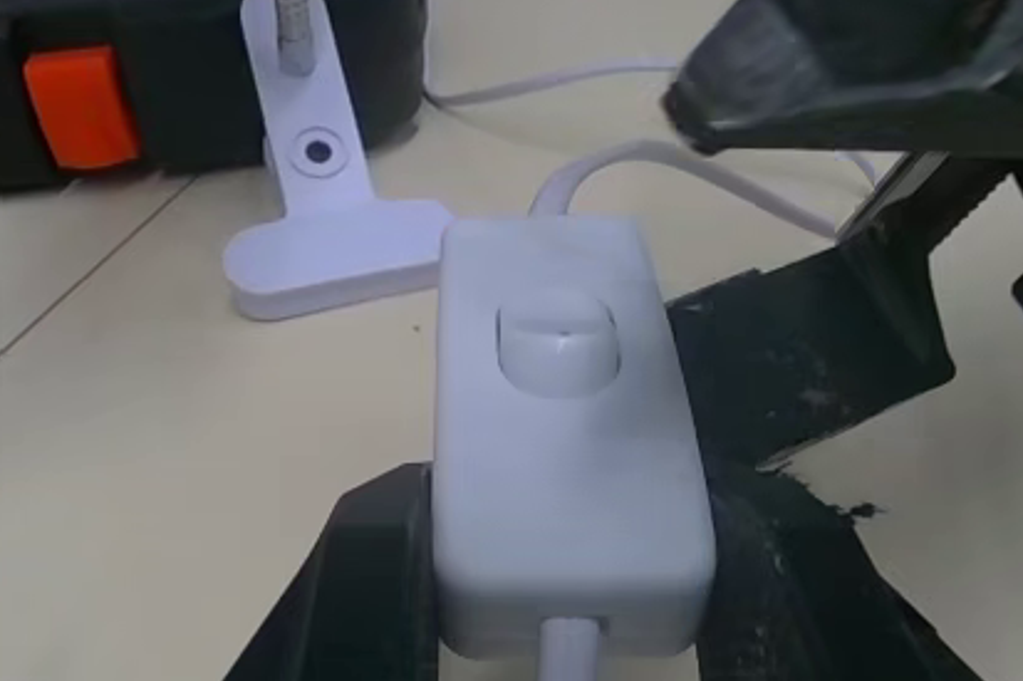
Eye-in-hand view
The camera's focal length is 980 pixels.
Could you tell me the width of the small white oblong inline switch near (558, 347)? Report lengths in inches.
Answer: 0.4 in
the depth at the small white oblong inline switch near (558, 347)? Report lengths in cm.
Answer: 9.2 cm
